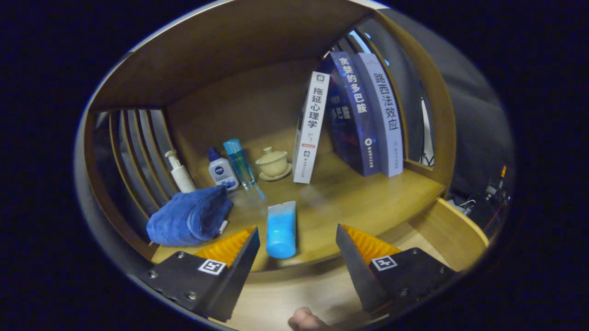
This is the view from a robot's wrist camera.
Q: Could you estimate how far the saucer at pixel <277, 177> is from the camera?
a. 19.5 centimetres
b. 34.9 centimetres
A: b. 34.9 centimetres
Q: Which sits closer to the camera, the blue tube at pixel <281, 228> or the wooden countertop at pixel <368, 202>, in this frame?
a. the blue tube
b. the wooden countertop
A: a. the blue tube
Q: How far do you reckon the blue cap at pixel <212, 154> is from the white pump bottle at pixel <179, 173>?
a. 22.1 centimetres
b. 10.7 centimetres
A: b. 10.7 centimetres
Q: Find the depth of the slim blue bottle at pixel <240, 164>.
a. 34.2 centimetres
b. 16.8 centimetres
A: a. 34.2 centimetres
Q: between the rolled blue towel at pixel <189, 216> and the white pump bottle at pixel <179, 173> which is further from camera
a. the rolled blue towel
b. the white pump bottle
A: b. the white pump bottle
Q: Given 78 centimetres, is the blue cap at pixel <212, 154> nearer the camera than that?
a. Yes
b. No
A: a. Yes
